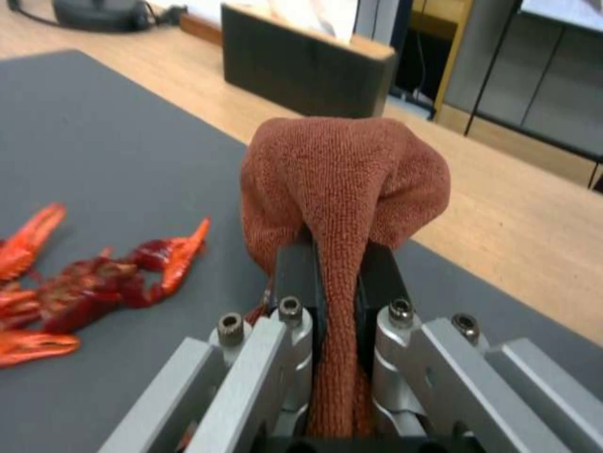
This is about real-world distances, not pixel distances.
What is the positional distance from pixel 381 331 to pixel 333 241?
3.2 centimetres

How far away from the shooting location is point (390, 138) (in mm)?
137

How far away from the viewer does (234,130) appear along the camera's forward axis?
366 mm

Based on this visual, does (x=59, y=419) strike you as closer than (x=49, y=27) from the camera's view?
Yes

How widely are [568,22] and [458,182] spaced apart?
1.78 m

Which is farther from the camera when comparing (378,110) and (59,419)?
(378,110)

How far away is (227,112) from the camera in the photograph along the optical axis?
1.299 ft

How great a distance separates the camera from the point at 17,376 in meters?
0.16

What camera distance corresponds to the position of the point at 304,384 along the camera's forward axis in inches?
3.52

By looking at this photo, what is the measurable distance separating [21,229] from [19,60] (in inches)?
11.63

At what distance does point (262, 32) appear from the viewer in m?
0.41

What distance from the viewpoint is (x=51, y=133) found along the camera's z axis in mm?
304

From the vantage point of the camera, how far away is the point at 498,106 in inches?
77.59

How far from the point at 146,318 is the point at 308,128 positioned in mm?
136

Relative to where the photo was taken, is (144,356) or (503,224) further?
(503,224)

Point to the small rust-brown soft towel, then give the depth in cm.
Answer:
(346, 183), 12.0 cm

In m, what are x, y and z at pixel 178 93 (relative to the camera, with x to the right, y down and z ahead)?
(-0.168, -0.139, 0.410)

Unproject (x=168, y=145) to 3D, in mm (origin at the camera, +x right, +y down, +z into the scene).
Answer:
(-141, -67, 320)
